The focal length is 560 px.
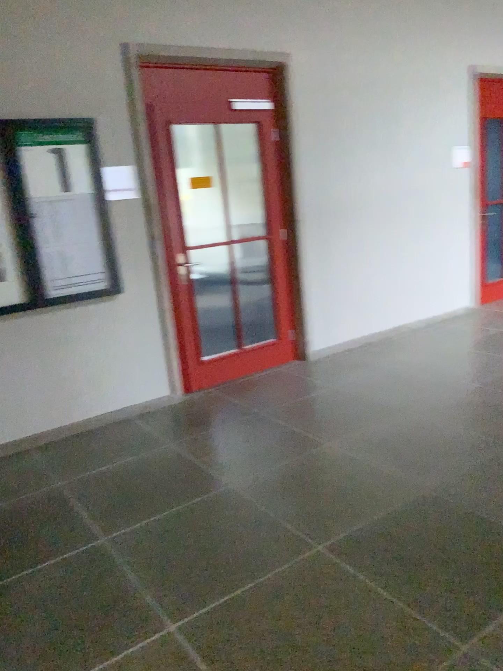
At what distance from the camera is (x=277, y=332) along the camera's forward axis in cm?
480

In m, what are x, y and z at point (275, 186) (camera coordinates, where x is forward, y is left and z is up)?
(4.53, -0.20, 1.15)

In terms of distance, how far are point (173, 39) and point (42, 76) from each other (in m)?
0.99

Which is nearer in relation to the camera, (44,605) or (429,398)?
(44,605)

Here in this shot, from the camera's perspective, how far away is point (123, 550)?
239 centimetres

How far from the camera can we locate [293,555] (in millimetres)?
2250

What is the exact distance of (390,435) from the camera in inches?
128

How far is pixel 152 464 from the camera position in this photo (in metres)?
3.17

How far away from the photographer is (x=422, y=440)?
3135 millimetres

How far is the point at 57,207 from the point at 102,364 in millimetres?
1089

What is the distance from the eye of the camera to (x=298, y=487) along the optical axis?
2.77m

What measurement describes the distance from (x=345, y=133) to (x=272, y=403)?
2.50 metres

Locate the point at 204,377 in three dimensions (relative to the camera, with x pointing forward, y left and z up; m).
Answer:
(4.45, 0.37, -0.39)

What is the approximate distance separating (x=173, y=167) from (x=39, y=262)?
1210 mm

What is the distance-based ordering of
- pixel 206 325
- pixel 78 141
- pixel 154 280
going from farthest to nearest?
pixel 206 325, pixel 154 280, pixel 78 141

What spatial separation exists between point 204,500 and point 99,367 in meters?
1.51

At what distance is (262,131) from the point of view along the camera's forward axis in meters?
4.43

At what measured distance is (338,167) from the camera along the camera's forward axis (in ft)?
16.0

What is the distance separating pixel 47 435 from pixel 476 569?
8.85ft

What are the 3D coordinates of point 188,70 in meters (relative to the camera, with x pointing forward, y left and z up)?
(4.02, 0.44, 1.85)

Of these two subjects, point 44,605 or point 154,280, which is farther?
point 154,280

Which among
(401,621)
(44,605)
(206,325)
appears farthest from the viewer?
(206,325)

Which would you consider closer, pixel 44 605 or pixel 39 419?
pixel 44 605
